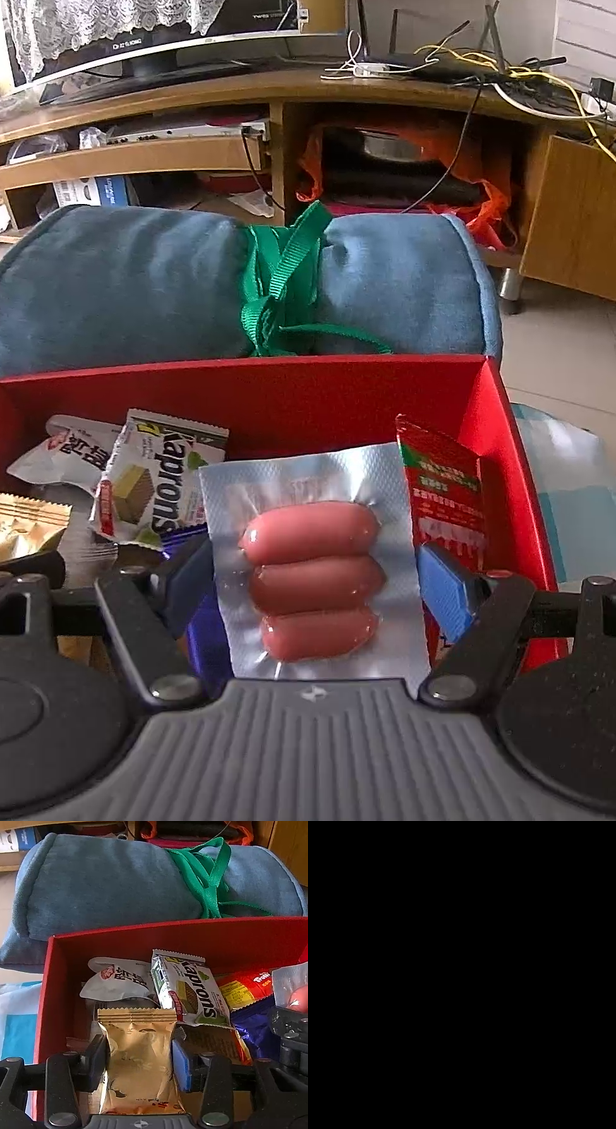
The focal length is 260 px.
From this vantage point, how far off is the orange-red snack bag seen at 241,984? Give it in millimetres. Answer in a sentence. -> The distance from the camera to the orange-red snack bag seen at 241,984 comes out to 238 millimetres.
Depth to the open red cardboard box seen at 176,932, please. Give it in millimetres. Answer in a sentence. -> The open red cardboard box seen at 176,932 sits 227 millimetres from the camera.
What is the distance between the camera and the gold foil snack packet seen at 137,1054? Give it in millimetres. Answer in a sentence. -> The camera depth at the gold foil snack packet seen at 137,1054 is 143 millimetres.
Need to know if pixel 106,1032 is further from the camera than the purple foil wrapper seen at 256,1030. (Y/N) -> N
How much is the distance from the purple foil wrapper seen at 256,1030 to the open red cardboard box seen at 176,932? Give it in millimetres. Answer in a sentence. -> As the crow flies, the purple foil wrapper seen at 256,1030 to the open red cardboard box seen at 176,932 is 108 millimetres.
